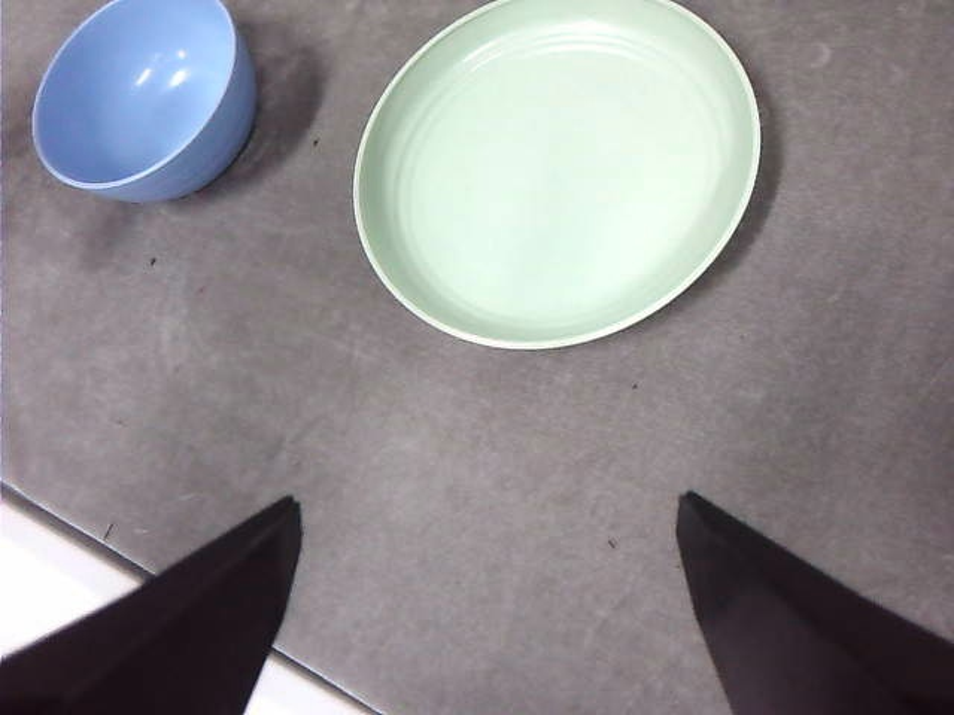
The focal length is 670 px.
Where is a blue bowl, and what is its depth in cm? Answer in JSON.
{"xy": [143, 110], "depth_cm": 43.7}
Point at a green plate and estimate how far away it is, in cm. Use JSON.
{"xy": [555, 172], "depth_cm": 35.7}
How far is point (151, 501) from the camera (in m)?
0.364
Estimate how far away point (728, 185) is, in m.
0.315
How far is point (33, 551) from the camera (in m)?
0.373
